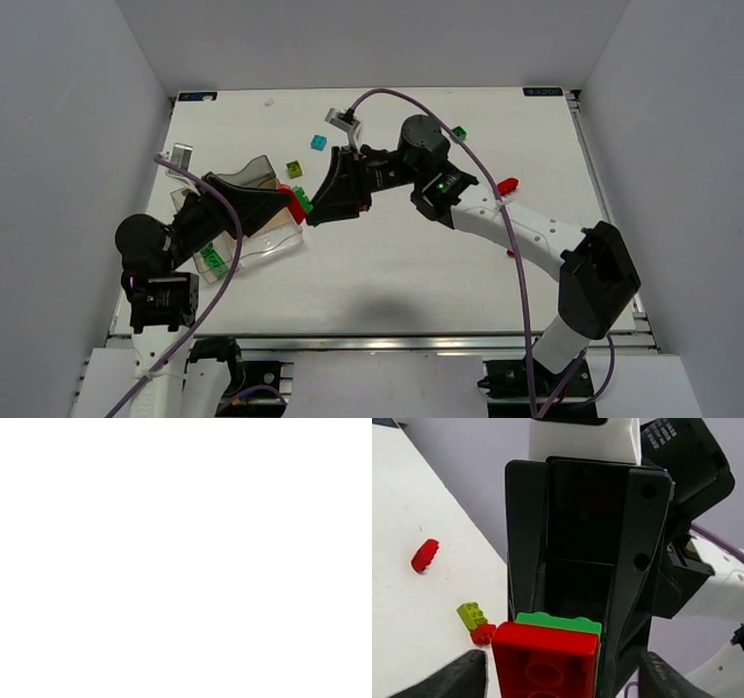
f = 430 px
[INFO] farther from camera (the point at (684, 525) vs the point at (730, 651)): point at (730, 651)
[INFO] point-to-point distance the point at (684, 525)–the red brick at pixel (425, 555) (millimeters): 494
[INFO] more distant: the point at (627, 538) or the point at (443, 596): point at (443, 596)
[INFO] the red brick at pixel (425, 555) depth (from camera) (millimeters): 699
[INFO] deeper of the point at (638, 544) and the point at (453, 463): point at (453, 463)
[INFO] the point at (522, 661) camera range (millimeters): 131
